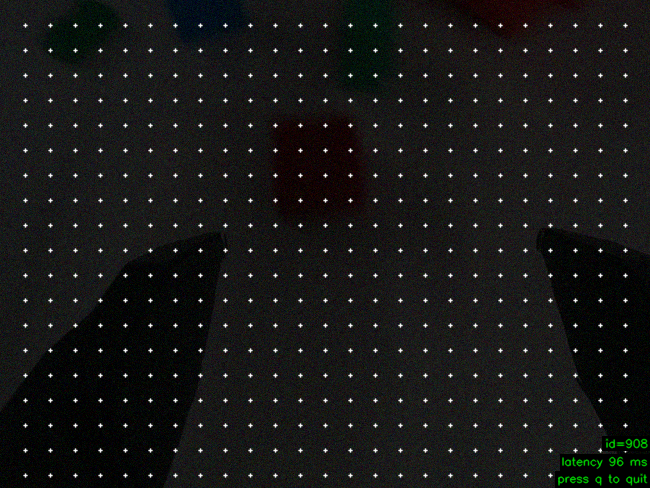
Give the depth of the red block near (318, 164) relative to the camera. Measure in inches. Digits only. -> 6.9
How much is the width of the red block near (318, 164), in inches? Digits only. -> 1.3
